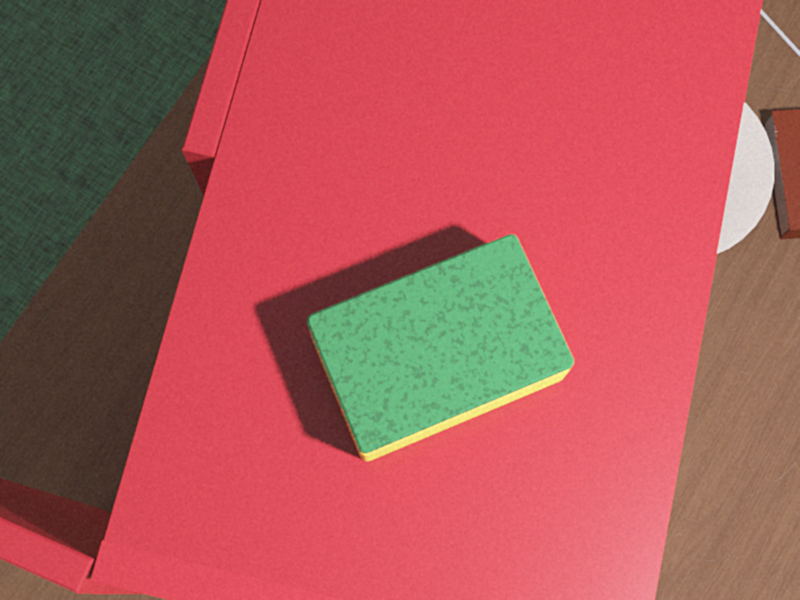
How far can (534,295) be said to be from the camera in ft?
1.492

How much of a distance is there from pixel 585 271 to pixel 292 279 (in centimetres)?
12.0

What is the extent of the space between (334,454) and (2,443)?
2.388 ft

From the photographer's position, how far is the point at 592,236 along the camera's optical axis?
493mm

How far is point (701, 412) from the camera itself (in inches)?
44.09

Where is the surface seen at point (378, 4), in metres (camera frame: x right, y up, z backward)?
(-0.009, 0.128, -0.517)

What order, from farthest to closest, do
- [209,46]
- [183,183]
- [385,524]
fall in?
[209,46]
[183,183]
[385,524]

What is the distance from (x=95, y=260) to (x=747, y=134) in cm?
64.5

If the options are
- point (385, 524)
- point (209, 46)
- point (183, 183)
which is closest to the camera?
point (385, 524)

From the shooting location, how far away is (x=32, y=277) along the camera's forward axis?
1.889 metres

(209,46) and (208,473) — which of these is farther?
(209,46)

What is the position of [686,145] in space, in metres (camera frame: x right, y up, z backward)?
(0.120, 0.065, -0.502)

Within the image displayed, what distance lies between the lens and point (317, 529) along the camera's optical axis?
463mm

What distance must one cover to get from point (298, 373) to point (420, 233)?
7.6 centimetres

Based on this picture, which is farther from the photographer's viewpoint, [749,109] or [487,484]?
[749,109]

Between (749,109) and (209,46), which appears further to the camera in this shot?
(209,46)

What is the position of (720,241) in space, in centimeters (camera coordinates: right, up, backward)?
(30.6, 5.6, -114.3)

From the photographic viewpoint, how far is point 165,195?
3.831 ft

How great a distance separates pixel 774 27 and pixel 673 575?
1.825 feet

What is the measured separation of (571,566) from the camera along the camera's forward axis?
0.461m

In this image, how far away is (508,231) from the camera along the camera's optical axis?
0.493 metres

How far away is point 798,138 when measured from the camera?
1.152 m
